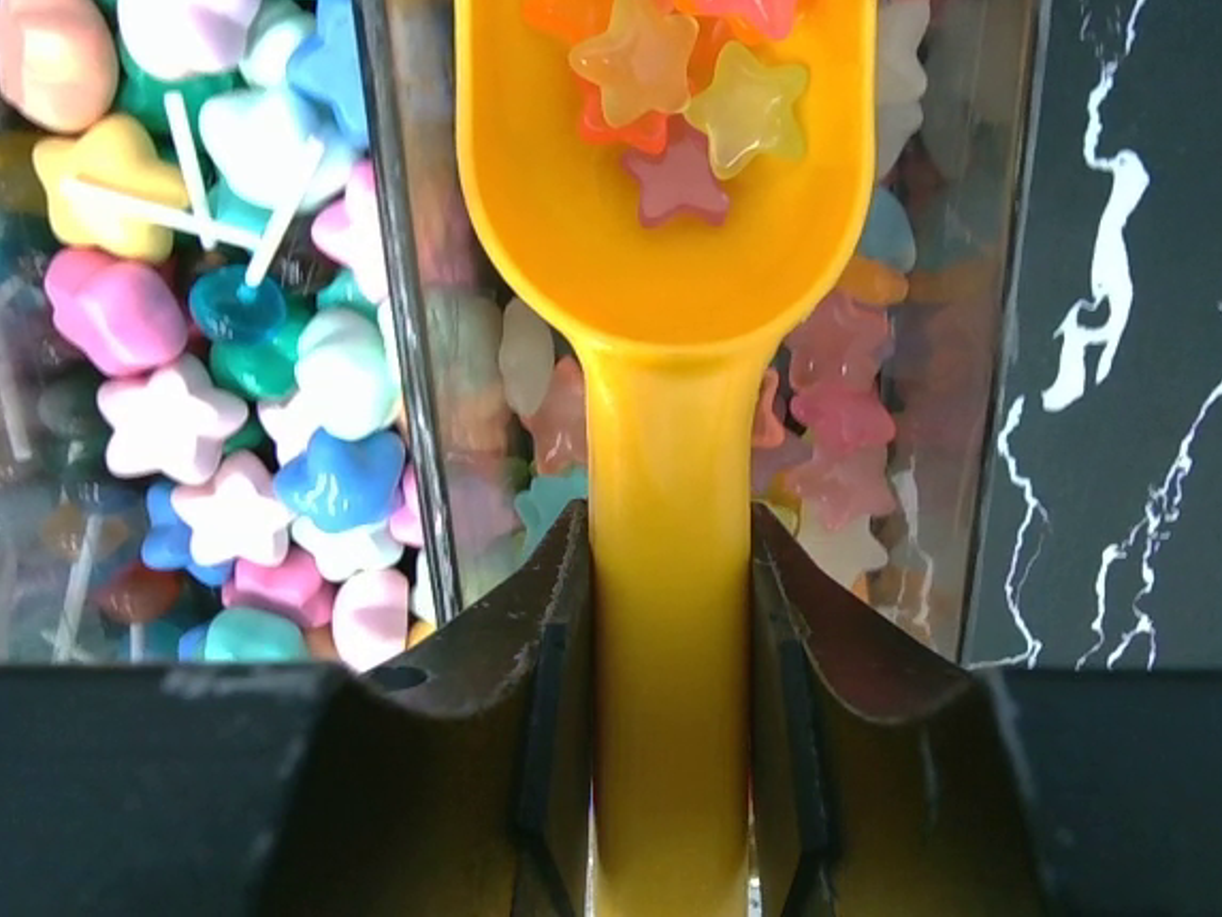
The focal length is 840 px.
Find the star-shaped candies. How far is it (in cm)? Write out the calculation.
Pixel: (679, 75)
Endpoints: (602, 109), (677, 13)
Span in the image = √((677 − 602)² + (109 − 13)²) = 122 px
Actual span ≈ 1.4 cm
Depth = focal length × actual span / span in the image = 840 × 1.4 / 122 = 9.6 cm
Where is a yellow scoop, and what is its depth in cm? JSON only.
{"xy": [657, 320], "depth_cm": 10.0}
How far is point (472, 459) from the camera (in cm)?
16.0
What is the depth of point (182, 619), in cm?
18.5
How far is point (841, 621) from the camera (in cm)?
9.2
